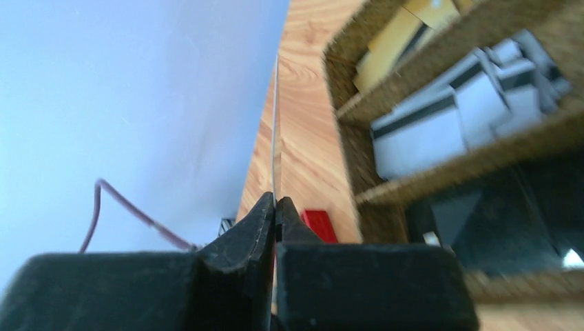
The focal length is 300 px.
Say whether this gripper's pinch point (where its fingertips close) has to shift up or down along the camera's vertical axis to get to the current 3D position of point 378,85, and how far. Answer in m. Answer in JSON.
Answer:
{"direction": "up", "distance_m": 0.082}

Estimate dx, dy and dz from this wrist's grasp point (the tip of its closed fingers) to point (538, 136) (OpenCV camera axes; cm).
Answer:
(13.7, -3.2, 0.5)

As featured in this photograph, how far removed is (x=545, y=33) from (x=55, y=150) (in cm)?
66.4

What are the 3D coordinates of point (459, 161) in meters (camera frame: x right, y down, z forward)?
(0.104, -0.001, 0.181)

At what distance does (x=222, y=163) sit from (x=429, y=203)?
0.482 m

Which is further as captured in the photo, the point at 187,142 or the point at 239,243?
the point at 187,142

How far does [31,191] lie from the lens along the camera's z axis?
20.51 inches

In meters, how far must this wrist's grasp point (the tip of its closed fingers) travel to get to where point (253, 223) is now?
0.048

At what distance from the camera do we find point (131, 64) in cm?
50.8

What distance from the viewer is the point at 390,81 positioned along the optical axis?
0.784ft

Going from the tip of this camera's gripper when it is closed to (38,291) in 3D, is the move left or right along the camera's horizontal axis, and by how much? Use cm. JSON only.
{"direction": "left", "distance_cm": 2.1}

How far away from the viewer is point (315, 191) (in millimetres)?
405

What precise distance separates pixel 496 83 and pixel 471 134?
3.6 cm

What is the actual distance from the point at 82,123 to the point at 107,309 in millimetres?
599

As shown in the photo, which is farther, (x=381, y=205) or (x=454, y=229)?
(x=381, y=205)

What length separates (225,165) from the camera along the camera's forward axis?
25.65 inches

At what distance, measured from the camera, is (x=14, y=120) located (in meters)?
0.474

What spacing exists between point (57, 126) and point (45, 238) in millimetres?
227

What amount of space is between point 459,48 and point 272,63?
1.428 feet

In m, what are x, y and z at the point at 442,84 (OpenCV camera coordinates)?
(0.122, -0.063, 0.233)

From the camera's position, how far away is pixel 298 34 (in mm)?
488

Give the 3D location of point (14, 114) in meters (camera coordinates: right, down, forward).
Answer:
(-0.441, -0.080, 0.471)

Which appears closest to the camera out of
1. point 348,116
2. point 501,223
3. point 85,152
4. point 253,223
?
point 253,223

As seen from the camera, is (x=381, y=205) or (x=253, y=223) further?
(x=381, y=205)

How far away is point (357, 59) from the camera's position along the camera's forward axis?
327mm

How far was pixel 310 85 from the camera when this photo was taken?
1.451ft

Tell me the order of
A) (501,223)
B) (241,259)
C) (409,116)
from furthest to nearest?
(409,116), (501,223), (241,259)
